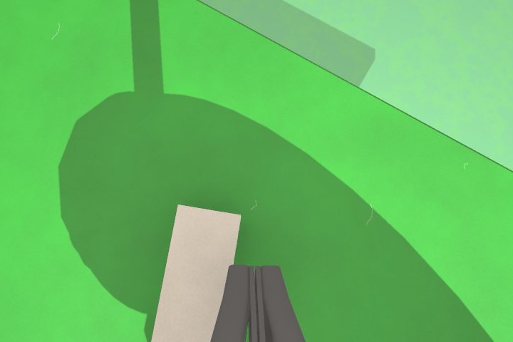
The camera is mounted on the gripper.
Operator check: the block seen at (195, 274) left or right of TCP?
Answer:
Left.
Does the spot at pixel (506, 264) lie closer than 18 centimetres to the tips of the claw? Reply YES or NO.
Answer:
YES.
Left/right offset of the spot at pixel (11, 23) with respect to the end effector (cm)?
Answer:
15 centimetres left.
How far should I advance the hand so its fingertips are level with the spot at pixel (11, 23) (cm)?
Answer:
12 centimetres.
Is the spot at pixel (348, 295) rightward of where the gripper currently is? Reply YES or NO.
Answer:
YES.
